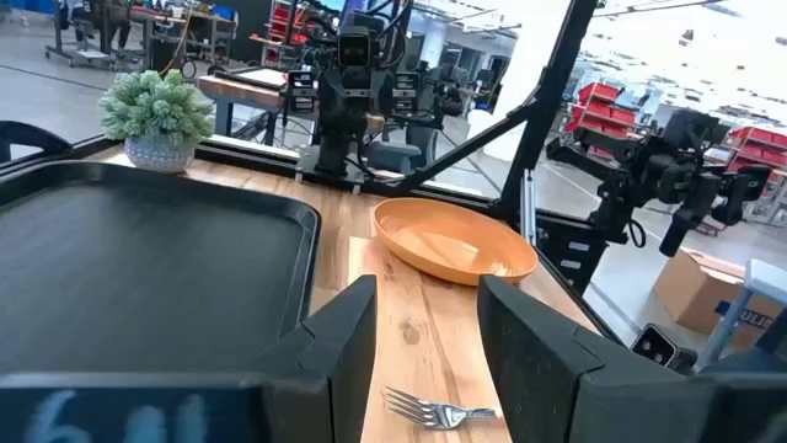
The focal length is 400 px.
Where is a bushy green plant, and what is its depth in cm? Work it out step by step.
Location: (151, 106)
Opposite edges: (156, 71), (156, 137)
Apparent size = 137 − 71 = 66 px
Actual size ≈ 9.8 cm
Depth = focal length × actual size / apparent size = 400 × 9.8 / 66 = 59.4 cm
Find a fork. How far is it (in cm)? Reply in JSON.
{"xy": [438, 416], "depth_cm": 31.0}
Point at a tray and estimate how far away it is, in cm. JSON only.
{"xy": [156, 262], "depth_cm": 40.1}
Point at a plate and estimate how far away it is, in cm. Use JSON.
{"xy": [455, 244], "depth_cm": 64.5}
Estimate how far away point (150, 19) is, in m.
4.542
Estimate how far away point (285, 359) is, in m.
0.062
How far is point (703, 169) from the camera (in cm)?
69.6
